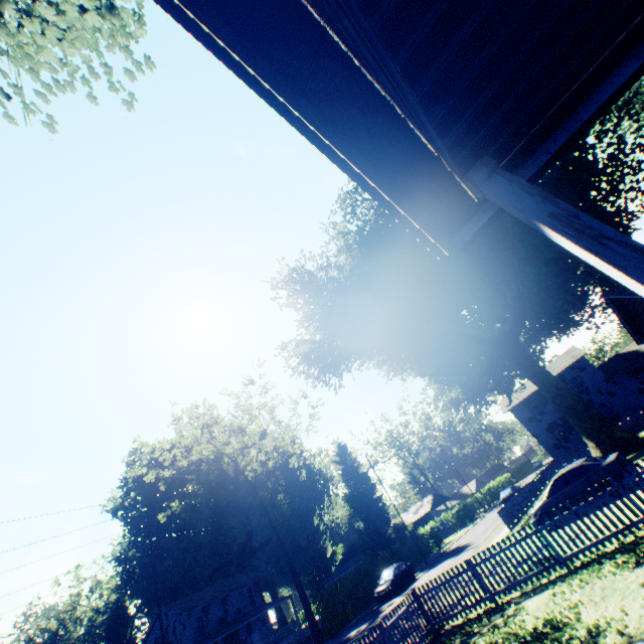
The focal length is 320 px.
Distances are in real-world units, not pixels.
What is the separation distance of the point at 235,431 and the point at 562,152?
30.3 metres

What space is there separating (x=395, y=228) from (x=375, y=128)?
2109 cm

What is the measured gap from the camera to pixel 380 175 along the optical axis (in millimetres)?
2682

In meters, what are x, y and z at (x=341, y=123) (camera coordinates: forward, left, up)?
(2.53, -0.15, 1.56)

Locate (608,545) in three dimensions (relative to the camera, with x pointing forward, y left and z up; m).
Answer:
(8.95, -7.95, -6.22)

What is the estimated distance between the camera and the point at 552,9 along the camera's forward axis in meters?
2.04

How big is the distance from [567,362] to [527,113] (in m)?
44.4

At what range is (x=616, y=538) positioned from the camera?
8.63 metres

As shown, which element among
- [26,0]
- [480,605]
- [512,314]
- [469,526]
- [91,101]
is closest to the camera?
[26,0]

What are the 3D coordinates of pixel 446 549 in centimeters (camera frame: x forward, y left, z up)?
(3466, -1338, -2453)

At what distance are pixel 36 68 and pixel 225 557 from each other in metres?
69.7

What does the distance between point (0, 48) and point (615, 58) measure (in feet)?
26.2

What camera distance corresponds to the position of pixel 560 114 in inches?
107

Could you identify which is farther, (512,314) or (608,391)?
(608,391)

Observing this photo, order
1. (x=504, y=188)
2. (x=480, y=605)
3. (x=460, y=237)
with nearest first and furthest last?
1. (x=504, y=188)
2. (x=460, y=237)
3. (x=480, y=605)

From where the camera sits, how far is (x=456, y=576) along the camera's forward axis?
10781 mm

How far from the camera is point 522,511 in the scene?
23266 millimetres

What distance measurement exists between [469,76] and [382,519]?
50749 millimetres

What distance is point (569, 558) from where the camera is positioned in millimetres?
9109

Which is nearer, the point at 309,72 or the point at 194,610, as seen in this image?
the point at 309,72

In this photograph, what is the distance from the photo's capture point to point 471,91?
2184mm

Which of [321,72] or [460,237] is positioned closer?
[321,72]

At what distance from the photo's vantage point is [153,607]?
53406 mm
